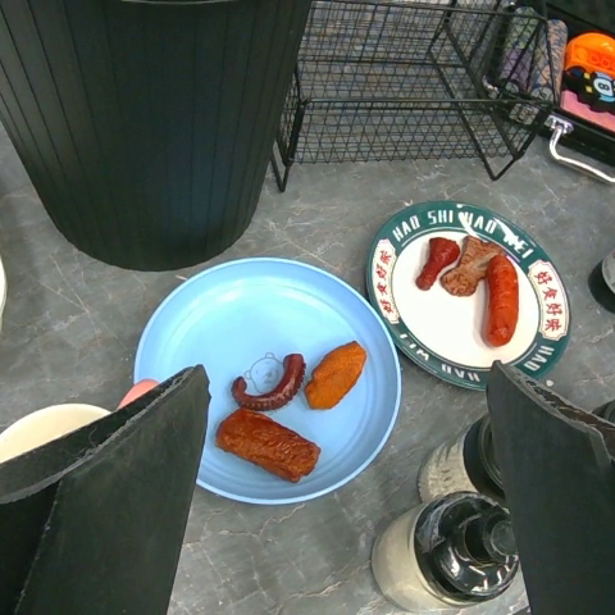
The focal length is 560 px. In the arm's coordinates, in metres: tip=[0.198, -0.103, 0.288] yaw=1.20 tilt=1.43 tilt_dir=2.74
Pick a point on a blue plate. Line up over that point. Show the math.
Blue plate: pixel (262, 308)
Going straight down, the gripper lands at: (260, 542)
Offset right in the image ~ -0.014 m
Offset up in the image ~ 0.180 m
Image right, in the arm's axes = (cos(yaw), sin(yaw)) = (cos(1.20), sin(1.20)) = (0.362, 0.932)
Image up, in the arm's axes = (-sin(yaw), cos(yaw)) = (-0.932, 0.362)
Move = offset right * image right + offset up * image up = -0.014 * (0.362, 0.932) + 0.180 * (-0.932, 0.362) = (-0.173, 0.052) m
New position = tip + move = (0.198, -0.103) + (-0.173, 0.052) = (0.025, -0.051) m
Distance to move = sqrt((-0.173)**2 + 0.052**2) = 0.181 m
Lined up before the move (within 0.02 m)? 0.181 >= 0.02, so no
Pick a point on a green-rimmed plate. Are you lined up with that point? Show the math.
Green-rimmed plate: pixel (432, 319)
Going straight down, the gripper lands at: (260, 542)
Offset right in the image ~ 0.138 m
Offset up in the image ~ 0.191 m
Image right, in the arm's axes = (cos(yaw), sin(yaw)) = (cos(1.20), sin(1.20)) = (0.362, 0.932)
Image up, in the arm's axes = (-sin(yaw), cos(yaw)) = (-0.932, 0.362)
Move = offset right * image right + offset up * image up = 0.138 * (0.362, 0.932) + 0.191 * (-0.932, 0.362) = (-0.128, 0.198) m
New position = tip + move = (0.198, -0.103) + (-0.128, 0.198) = (0.070, 0.095) m
Distance to move = sqrt((-0.128)**2 + 0.198**2) = 0.236 m
Lined up (within 0.02 m)? 0.236 >= 0.02, so no
